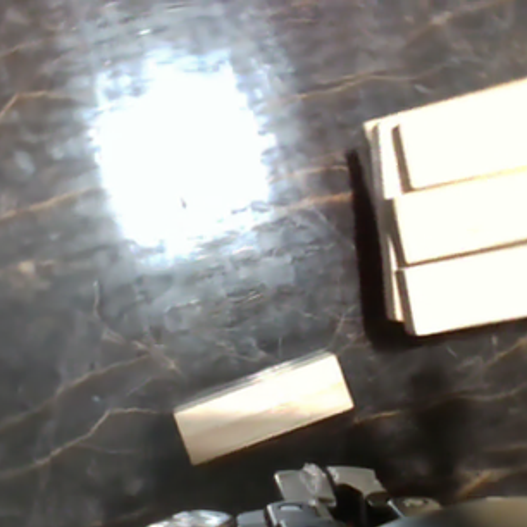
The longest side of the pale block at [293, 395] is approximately 7.5 centimetres.
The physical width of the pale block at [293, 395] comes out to 2.8 centimetres.
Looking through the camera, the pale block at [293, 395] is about 33.9 centimetres away.
